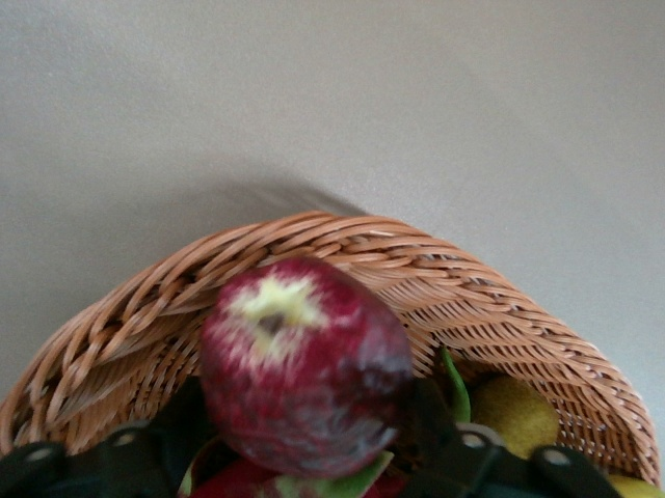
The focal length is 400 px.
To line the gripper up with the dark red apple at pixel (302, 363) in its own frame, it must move 34 millimeters up.
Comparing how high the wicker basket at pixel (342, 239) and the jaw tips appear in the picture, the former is higher.
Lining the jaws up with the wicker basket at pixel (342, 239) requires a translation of 13 millimeters right and 69 millimeters up.
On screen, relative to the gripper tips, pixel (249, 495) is lower.
